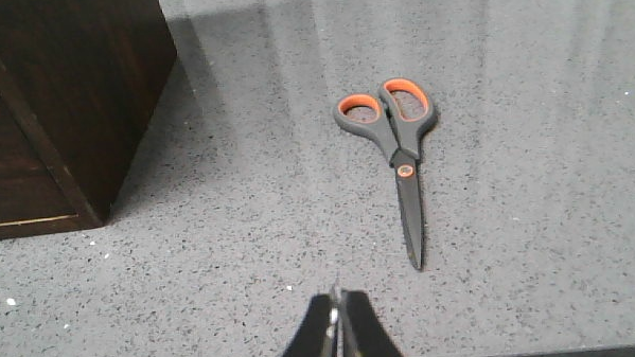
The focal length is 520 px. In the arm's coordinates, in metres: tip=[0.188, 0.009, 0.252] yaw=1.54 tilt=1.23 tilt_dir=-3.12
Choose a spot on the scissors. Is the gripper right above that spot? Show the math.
Scissors: pixel (397, 131)
Going straight down, the gripper lands: below the image
Error right in the image ≈ 0.026 m
Error up in the image ≈ 0.256 m
Image right, in the arm's axes = (cos(yaw), sin(yaw)) = (cos(1.54), sin(1.54)) = (0.031, 1.000)
Image up, in the arm's axes = (-sin(yaw), cos(yaw)) = (-1.000, 0.031)
Move = error right · image right + error up · image up = 0.026 · (0.031, 1.000) + 0.256 · (-1.000, 0.031) = (-0.255, 0.034) m
Target = tip + move = (0.188, 0.009) + (-0.255, 0.034) = (-0.067, 0.043) m
Length of the move = √((-0.255)² + 0.034²) = 0.257 m
Lined up (within 0.02 m)? 0.257 ≥ 0.02, so no
